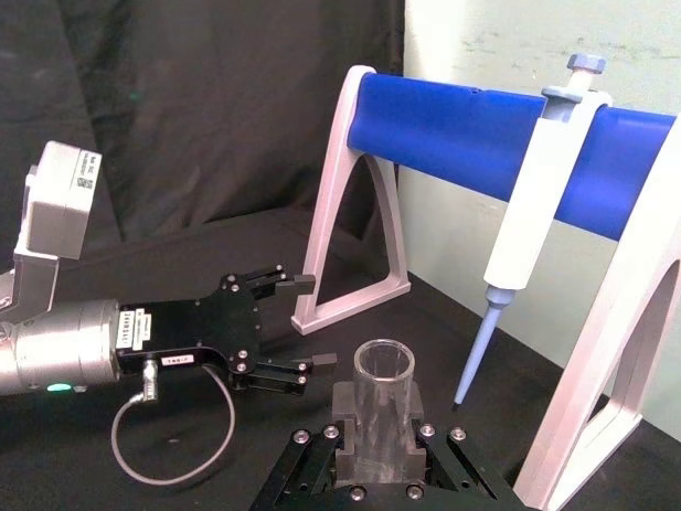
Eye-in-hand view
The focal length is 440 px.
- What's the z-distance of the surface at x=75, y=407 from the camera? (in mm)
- Around 395mm.
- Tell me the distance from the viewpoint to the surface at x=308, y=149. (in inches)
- 30.6in.
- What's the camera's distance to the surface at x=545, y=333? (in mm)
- 833mm, roughly.
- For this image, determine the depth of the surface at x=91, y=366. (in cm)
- Estimated at 28.1cm.
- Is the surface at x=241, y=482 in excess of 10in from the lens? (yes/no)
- Yes
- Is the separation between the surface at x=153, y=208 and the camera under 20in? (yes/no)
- No
